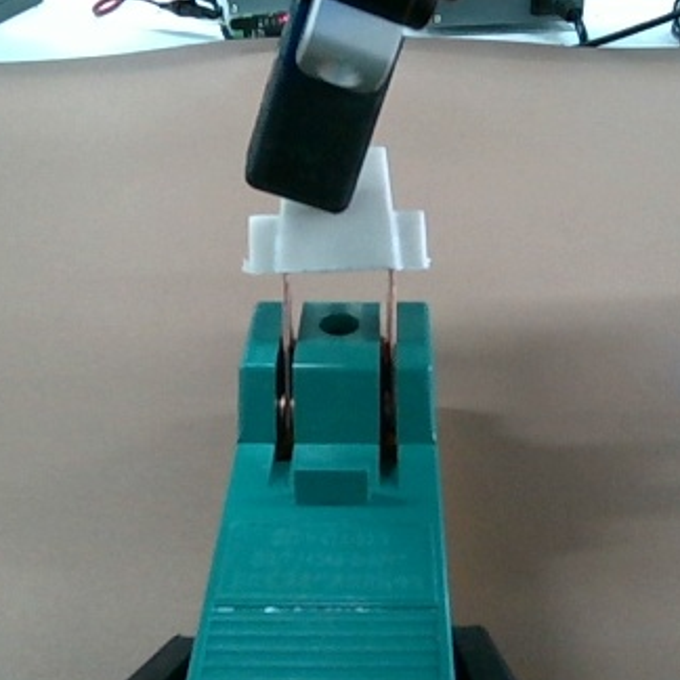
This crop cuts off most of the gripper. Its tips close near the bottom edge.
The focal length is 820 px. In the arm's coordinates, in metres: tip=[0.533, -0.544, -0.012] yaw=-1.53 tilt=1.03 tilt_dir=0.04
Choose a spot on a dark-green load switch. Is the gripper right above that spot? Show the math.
Dark-green load switch: at (315, 563)
Where the gripper would land: (329, 667)
Offset right in the picture ~ -0.001 m
Offset up in the picture ~ -0.001 m
Picture right, in the arm's axes = (cos(yaw), sin(yaw)) = (cos(-1.53), sin(-1.53)) = (0.041, -0.999)
Picture up, in the arm's axes = (-sin(yaw), cos(yaw)) = (0.999, 0.041)
Move = offset right * picture right + offset up * picture up = -0.001 * (0.041, -0.999) + (-0.001) * (0.999, 0.041) = (-0.001, 0.001) m
New position = tip + move = (0.533, -0.544) + (-0.001, 0.001) = (0.532, -0.543) m
Distance to move = sqrt((-0.001)**2 + 0.001**2) = 0.001 m
Lined up (within 0.02 m)? 0.001 < 0.02, so yes
